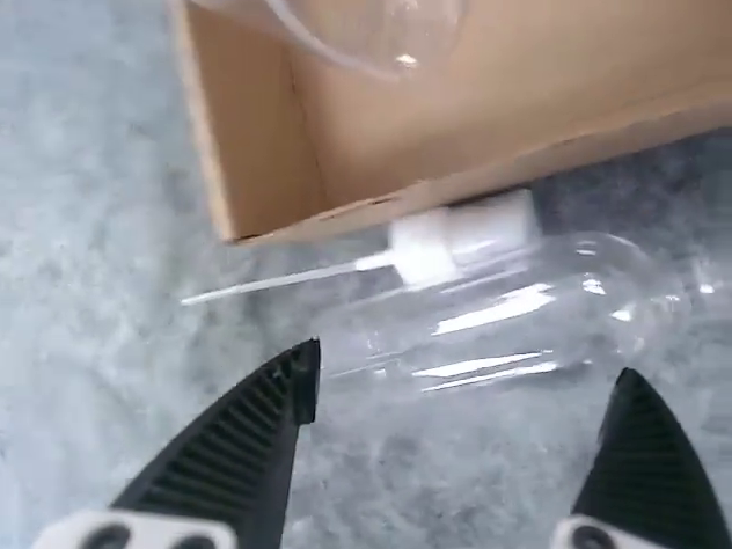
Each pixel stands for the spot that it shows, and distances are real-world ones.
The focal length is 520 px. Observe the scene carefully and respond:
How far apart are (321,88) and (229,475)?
151 millimetres

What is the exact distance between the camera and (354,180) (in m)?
0.195

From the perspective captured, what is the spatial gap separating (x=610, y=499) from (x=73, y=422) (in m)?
0.283

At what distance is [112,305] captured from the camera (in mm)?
258

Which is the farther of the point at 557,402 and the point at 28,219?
the point at 28,219

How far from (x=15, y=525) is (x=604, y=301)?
370 millimetres

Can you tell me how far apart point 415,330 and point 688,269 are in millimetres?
82

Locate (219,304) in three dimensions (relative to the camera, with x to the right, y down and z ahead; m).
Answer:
(-0.062, 0.012, 0.222)

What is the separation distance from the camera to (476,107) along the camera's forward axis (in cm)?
16.6

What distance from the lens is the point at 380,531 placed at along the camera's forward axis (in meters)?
0.191

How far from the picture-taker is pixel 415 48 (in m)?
0.176

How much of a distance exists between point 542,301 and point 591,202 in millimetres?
32

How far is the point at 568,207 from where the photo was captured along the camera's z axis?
0.498 feet

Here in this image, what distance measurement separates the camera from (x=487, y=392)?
0.167 meters

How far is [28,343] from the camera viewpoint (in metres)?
0.300

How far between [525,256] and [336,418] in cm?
9.3

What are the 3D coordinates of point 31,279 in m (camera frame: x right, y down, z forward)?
(-0.185, 0.003, 0.294)

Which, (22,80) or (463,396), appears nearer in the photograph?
(463,396)

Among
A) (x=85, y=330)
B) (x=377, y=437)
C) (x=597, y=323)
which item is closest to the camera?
(x=597, y=323)

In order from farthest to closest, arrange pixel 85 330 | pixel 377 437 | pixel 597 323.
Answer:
pixel 85 330
pixel 377 437
pixel 597 323

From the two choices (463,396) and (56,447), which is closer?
(463,396)

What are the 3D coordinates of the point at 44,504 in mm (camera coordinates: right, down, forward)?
(-186, 133, 306)

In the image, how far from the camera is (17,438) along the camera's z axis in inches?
12.37
